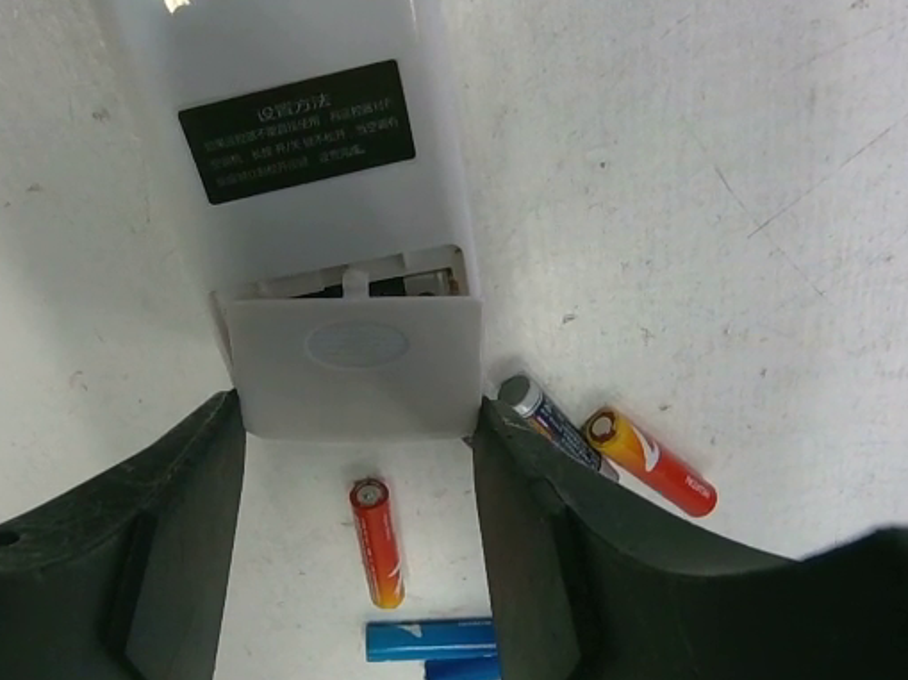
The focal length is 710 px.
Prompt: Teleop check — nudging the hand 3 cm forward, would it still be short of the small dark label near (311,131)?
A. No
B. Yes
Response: A. No

